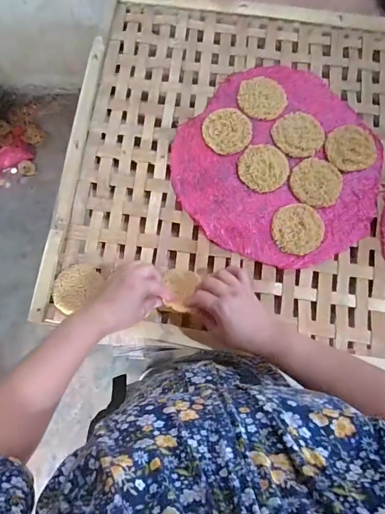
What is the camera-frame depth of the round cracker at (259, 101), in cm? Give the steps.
Edges: (236, 98), (287, 98)
True size across the line of sight: about 8.4 cm
Size in pixels = 287 - 236 = 51 px
Focal length: about 370 px
Depth = focal length * true size / size in pixels = 370 * 8.4 / 51 = 60.9 cm
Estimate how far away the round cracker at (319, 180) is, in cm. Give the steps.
Edges: (288, 183), (343, 183)
True size across the line of sight: about 8.6 cm
Size in pixels = 343 - 288 = 55 px
Depth = focal length * true size / size in pixels = 370 * 8.6 / 55 = 57.9 cm
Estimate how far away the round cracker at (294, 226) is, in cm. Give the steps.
Edges: (270, 229), (325, 229)
True size across the line of sight: about 8.4 cm
Size in pixels = 325 - 270 = 55 px
Depth = focal length * true size / size in pixels = 370 * 8.4 / 55 = 56.5 cm
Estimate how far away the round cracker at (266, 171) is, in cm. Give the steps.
Edges: (237, 169), (289, 169)
True size across the line of sight: about 8.4 cm
Size in pixels = 289 - 237 = 52 px
Depth = focal length * true size / size in pixels = 370 * 8.4 / 52 = 59.8 cm
